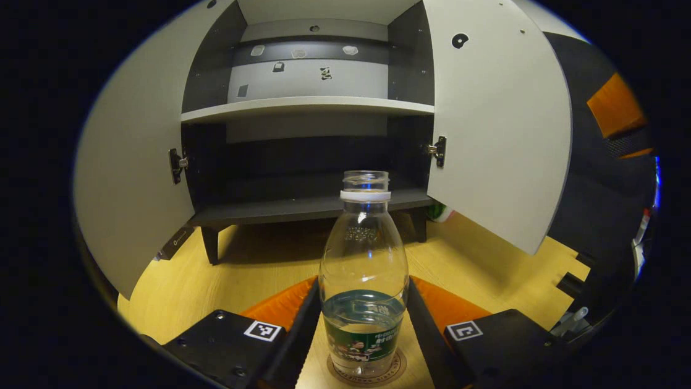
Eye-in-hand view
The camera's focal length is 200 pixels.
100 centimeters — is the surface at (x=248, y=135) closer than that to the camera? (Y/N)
Y
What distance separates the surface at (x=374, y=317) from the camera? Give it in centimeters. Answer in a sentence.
From the lens, the surface at (x=374, y=317) is about 9.6 centimeters away.
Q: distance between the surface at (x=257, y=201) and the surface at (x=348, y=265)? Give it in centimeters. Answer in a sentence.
The Euclidean distance from the surface at (x=257, y=201) to the surface at (x=348, y=265) measures 29.8 centimeters.
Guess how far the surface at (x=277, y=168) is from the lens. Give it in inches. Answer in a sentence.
From where the picture was taken, the surface at (x=277, y=168) is about 20.8 inches away.
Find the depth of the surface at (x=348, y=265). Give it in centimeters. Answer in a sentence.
The camera sees the surface at (x=348, y=265) at a depth of 10.7 centimeters.
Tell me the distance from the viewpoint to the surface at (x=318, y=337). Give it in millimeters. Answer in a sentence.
The camera sees the surface at (x=318, y=337) at a depth of 206 millimeters.
